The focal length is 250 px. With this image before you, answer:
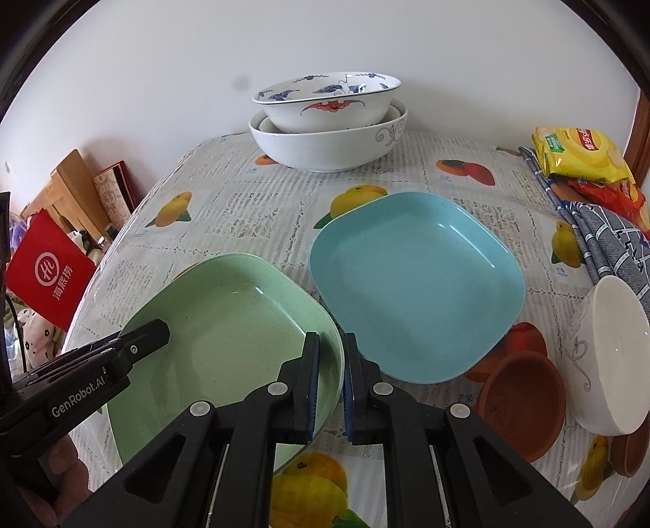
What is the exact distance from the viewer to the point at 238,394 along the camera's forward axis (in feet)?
0.420

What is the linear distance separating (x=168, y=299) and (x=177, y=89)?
46.5 centimetres

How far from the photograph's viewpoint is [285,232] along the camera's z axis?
22.5 cm

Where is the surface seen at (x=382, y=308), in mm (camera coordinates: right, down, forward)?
(37, 21, 172)

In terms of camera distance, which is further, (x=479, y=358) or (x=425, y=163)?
(x=425, y=163)

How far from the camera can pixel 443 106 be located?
0.306 metres

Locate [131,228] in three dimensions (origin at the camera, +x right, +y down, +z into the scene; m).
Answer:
(-0.289, -0.071, 0.274)

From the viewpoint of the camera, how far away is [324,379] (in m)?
0.116

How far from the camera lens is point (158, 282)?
0.209 metres

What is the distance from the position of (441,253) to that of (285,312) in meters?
0.132

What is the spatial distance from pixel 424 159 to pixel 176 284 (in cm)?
30.8

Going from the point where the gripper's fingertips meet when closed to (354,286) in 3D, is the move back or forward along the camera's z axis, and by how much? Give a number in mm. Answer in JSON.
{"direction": "forward", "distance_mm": 52}

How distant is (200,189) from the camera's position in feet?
0.961

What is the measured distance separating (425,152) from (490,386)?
301 millimetres

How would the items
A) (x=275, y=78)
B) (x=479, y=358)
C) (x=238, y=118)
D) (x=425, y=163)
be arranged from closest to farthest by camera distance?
(x=479, y=358), (x=425, y=163), (x=275, y=78), (x=238, y=118)

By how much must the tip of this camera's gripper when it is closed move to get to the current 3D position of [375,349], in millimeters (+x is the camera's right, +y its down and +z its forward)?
(28, 10, 24)

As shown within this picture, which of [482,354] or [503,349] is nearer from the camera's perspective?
[482,354]

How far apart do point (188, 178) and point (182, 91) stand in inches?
8.84

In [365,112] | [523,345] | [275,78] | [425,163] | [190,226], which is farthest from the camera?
[275,78]

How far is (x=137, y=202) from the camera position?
0.568m

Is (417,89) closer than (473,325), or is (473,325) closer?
(473,325)

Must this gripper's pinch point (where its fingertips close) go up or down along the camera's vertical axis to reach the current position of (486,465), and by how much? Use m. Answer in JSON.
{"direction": "down", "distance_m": 0.017}

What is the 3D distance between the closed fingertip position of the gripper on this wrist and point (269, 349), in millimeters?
37

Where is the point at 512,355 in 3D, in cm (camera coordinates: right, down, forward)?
(10.9, 4.7, 11.5)

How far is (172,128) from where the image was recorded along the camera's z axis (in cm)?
39.1

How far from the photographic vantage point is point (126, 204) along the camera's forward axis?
50.5 cm

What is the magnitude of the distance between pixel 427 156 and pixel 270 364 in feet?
1.017
